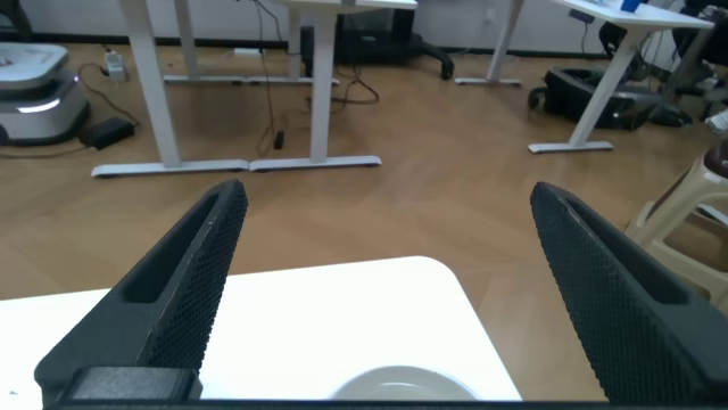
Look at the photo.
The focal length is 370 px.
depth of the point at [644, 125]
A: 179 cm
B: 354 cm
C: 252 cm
C
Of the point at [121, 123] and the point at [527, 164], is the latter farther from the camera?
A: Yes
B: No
A
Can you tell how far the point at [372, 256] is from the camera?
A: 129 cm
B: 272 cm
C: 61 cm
A
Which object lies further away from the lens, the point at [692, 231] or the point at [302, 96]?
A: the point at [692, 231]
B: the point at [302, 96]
B
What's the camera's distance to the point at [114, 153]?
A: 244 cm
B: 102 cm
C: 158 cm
C
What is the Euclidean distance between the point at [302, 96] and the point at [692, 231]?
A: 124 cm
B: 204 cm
B
